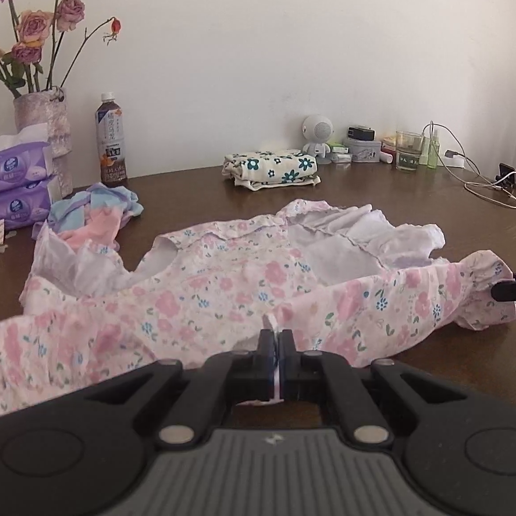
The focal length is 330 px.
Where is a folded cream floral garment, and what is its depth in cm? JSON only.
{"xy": [271, 169], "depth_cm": 62.6}
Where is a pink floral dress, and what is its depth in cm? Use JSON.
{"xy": [204, 294], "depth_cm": 31.6}
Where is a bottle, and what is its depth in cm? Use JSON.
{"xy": [112, 147], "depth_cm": 62.6}
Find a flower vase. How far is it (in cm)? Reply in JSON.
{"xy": [53, 112], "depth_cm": 50.2}
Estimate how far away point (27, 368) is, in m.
0.170
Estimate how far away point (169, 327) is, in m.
0.276
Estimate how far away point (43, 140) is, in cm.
46.7
